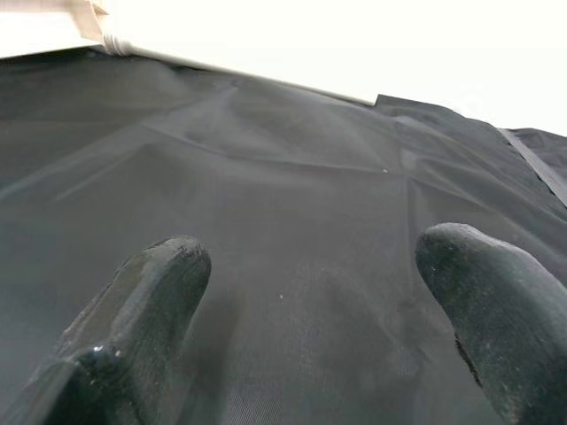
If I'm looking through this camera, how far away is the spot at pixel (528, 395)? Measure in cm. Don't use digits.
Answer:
six centimetres
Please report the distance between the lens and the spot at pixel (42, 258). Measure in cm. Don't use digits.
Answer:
fifteen centimetres
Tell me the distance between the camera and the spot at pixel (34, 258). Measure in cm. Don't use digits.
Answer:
fourteen centimetres
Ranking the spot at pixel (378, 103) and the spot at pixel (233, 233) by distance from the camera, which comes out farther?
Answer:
the spot at pixel (378, 103)
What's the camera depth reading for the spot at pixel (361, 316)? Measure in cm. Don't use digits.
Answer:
fifteen centimetres
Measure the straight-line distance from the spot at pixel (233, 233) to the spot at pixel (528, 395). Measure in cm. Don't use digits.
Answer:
fourteen centimetres
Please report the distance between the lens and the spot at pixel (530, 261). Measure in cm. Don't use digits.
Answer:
seven centimetres
